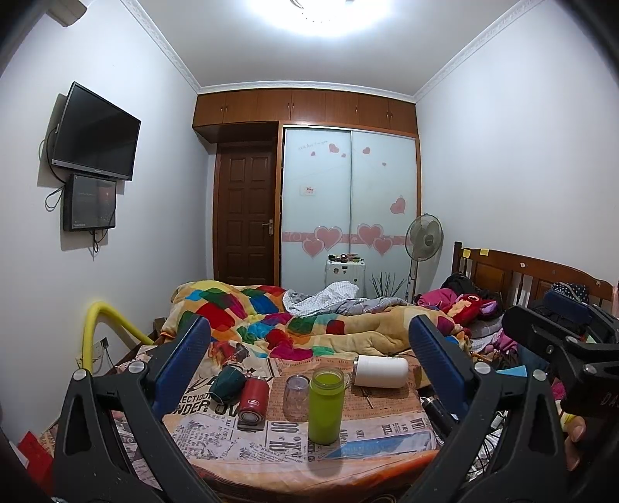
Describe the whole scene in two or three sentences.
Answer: A bedroom with white walls holds a bed with a colourful patchwork cover, a sliding-door wardrobe decorated with hearts, and a standing fan. In the foreground, several cups and bottles sit on a newspaper-print cloth, with black and blue gripper jaws reaching in from the sides. A screen is mounted on the left wall, and clothes are piled on the right.
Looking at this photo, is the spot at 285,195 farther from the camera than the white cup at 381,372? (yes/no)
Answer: Yes.
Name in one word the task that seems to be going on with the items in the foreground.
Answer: Grasping
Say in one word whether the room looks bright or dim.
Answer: Bright
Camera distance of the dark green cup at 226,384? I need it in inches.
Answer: Looks like 18.0 inches.
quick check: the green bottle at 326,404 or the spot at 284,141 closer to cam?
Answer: It's the green bottle at 326,404.
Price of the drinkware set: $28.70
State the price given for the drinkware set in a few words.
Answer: $28.70
